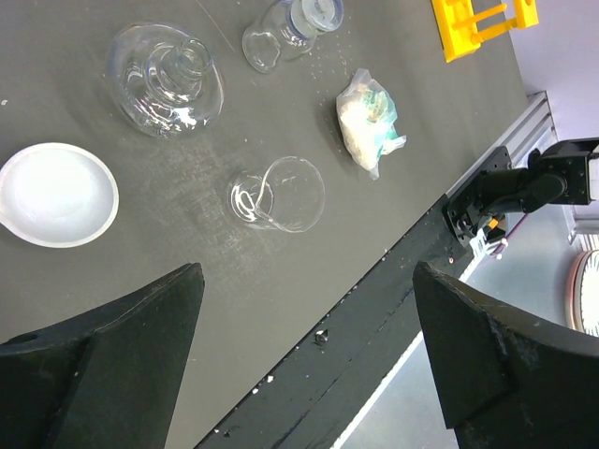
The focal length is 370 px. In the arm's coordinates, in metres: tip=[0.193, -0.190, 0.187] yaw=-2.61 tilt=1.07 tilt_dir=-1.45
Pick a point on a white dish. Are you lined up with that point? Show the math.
White dish: at (59, 192)
Where the gripper would land if lowered straight down: (181, 260)
Gap right in the picture ~ -0.083 m
Gap up in the picture ~ 0.046 m
Picture right, in the arm's axes = (cos(yaw), sin(yaw)) = (cos(-2.61), sin(-2.61)) = (-0.862, -0.507)
Picture up, in the arm's axes = (-sin(yaw), cos(yaw)) = (0.507, -0.862)
Move = gap right * picture right + gap up * picture up = -0.083 * (-0.862, -0.507) + 0.046 * (0.507, -0.862) = (0.095, 0.002) m
Goal = tip + move = (0.193, -0.190) + (0.095, 0.002) = (0.288, -0.188) m
Distance to move = sqrt(0.095**2 + 0.002**2) = 0.095 m
Lined up (within 0.02 m)? 0.095 >= 0.02, so no
